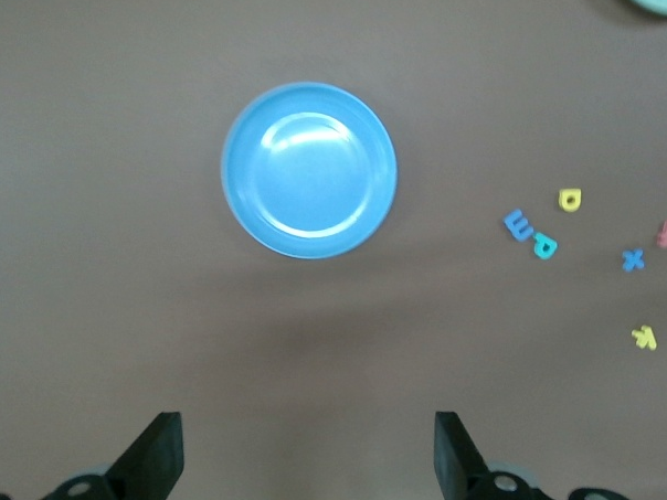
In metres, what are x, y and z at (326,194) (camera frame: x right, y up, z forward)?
(-0.008, 0.065, 0.511)

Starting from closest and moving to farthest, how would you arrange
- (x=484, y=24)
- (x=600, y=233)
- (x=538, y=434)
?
(x=484, y=24) < (x=600, y=233) < (x=538, y=434)

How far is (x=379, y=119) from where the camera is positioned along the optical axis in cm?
50.4

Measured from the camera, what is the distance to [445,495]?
0.447 feet

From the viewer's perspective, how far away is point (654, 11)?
48.7 cm

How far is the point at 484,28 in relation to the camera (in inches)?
19.18

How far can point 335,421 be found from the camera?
577mm

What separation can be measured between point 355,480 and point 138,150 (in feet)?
1.71

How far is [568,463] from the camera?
1.969 ft

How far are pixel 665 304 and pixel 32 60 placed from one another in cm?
83.0

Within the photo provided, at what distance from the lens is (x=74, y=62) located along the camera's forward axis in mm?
483

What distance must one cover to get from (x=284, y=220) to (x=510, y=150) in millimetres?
285

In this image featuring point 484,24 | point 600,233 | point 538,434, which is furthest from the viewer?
point 538,434

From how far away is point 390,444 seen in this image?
0.59 m

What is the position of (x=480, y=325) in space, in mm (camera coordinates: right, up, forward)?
(193, -99, 556)

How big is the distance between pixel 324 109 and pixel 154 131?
19.9 cm

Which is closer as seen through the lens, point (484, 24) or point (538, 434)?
point (484, 24)

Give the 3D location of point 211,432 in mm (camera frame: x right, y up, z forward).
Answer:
(-166, -248, 576)

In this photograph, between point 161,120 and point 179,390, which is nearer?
point 161,120

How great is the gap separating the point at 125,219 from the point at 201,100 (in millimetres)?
169

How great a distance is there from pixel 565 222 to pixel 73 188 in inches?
23.75

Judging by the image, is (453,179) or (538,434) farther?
(538,434)

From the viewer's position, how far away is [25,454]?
22.66 inches
